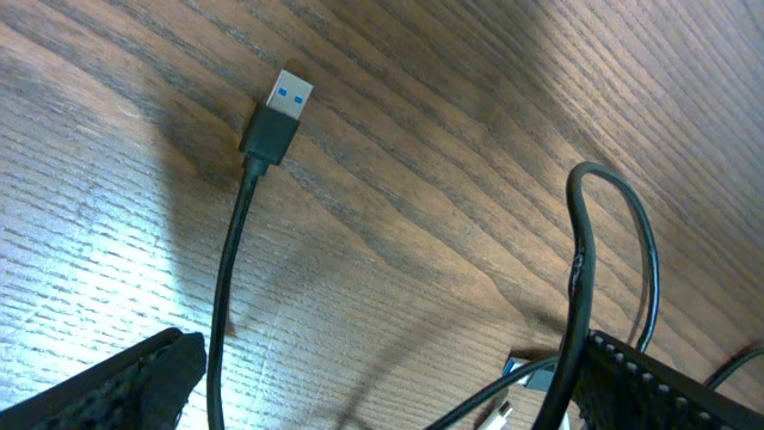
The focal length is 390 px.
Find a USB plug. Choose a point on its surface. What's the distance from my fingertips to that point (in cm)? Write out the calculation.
Where the fingertips would meet: pixel (381, 353), depth ≈ 9.5 cm
USB plug: pixel (271, 129), depth ≈ 12.8 cm
Ahead = object depth - fingertip depth = 12.8 - 9.5 = 3.3 cm
Right of the fingertips ≈ -3.7 cm
Down from the fingertips ≈ -6.2 cm
Distance = sqrt(ahead^2 + right^2 + down^2) = sqrt(3.3^2 + (-3.7)^2 + (-6.2)^2) = 7.9 cm
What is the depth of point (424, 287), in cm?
16.9
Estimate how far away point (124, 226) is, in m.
0.127
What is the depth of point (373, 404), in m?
0.173
